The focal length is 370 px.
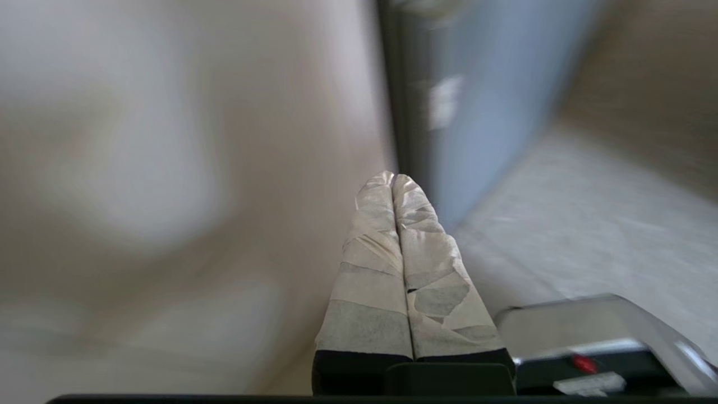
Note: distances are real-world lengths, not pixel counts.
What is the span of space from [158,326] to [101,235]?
201 millimetres

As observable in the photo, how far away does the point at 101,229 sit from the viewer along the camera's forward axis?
1.154 feet

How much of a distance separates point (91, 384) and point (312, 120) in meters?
0.445

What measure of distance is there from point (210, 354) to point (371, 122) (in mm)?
498

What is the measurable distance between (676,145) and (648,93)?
8.74 inches

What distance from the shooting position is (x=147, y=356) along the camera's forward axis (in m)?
0.520

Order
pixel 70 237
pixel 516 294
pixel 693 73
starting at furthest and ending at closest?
pixel 693 73, pixel 516 294, pixel 70 237

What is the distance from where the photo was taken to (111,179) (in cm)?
33.1

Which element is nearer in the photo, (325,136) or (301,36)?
(301,36)

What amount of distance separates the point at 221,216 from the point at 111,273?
0.435ft

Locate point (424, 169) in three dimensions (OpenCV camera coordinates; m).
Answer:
(0.128, -0.074, 0.735)

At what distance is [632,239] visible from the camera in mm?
1074

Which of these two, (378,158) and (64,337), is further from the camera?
(378,158)

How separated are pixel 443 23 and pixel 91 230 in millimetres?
440

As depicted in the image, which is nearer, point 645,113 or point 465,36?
point 465,36

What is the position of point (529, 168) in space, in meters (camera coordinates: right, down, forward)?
(0.566, -0.127, 1.222)

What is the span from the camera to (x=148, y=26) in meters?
0.282

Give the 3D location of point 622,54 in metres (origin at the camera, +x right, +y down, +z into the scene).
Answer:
(0.988, -0.573, 1.371)

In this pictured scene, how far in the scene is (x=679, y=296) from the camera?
0.987 metres

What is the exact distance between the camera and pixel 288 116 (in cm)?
45.4

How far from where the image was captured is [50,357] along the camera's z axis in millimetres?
395

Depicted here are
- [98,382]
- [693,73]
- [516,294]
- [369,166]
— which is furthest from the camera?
[693,73]

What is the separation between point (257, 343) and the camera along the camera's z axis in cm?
77.7
